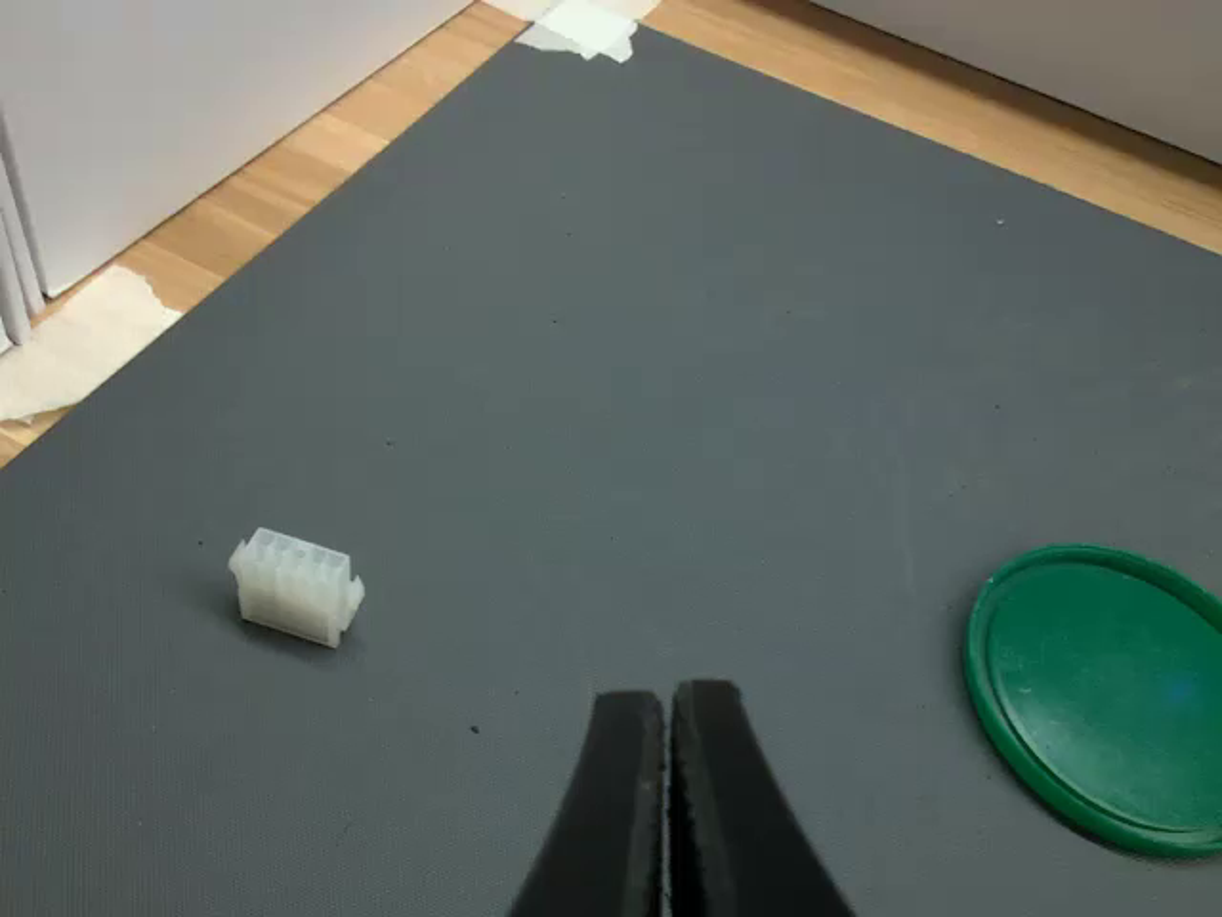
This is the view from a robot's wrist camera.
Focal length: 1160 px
By my estimate, the green lid @ (1102,692) is 30.0 centimeters from the camera.
The distance between the camera and the white terminal @ (296,589) comes out to 26.5 centimeters.
The true width of the white terminal @ (296,589) is 3.1 centimeters.
